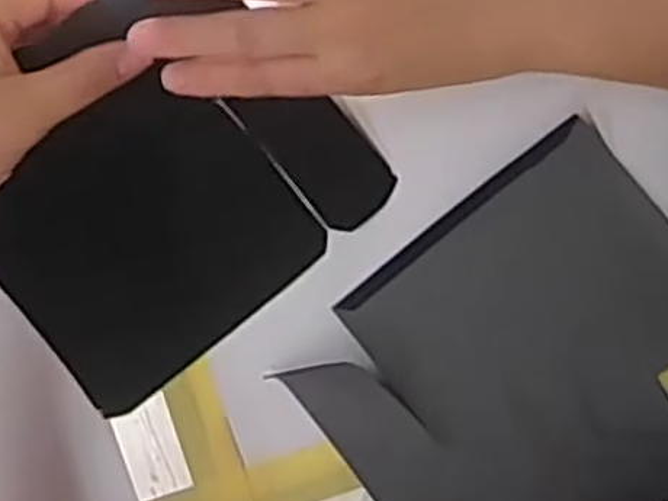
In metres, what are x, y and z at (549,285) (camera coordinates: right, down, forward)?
(0.091, 0.015, 0.416)

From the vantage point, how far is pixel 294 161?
438 mm

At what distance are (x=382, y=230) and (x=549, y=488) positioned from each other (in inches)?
5.13

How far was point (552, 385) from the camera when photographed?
416 mm

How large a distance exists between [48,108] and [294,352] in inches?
5.72

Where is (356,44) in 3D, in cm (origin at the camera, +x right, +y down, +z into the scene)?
(0.9, -7.8, 37.3)

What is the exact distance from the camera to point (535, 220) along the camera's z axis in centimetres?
41.5

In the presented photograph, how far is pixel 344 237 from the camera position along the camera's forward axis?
0.43m

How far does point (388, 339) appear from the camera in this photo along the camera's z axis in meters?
0.43

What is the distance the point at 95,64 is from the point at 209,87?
0.153 feet

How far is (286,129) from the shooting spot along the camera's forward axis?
1.432 ft

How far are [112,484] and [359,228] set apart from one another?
0.530ft

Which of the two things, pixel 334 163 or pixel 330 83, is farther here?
pixel 334 163

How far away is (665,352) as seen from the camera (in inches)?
16.10

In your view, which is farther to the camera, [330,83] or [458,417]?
[458,417]

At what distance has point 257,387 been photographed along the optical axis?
43.8 cm

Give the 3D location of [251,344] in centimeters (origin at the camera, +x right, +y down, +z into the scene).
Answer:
(-3.6, 4.2, 44.0)

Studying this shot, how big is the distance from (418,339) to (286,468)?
0.08 meters

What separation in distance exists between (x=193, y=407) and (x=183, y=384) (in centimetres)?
1.1

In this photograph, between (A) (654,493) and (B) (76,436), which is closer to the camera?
(A) (654,493)

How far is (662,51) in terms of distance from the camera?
1.286 ft
